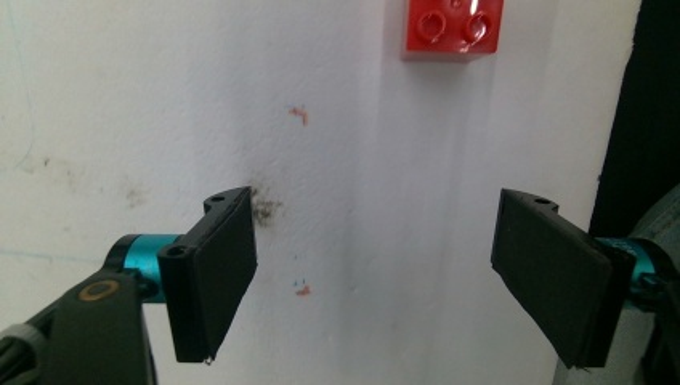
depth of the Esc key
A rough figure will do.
I don't see the Esc key anywhere in the frame.

Is a red toy brick in the frame? Reply YES or NO.
YES

Is distance camera to pixel (485, 353) smaller than 5.5 in? Reply YES or NO.
NO

distance camera pixel (538, 16)
A rough figure will do.
6 in

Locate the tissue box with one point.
I'd need a view that shows the tissue box, and this one doesn't.

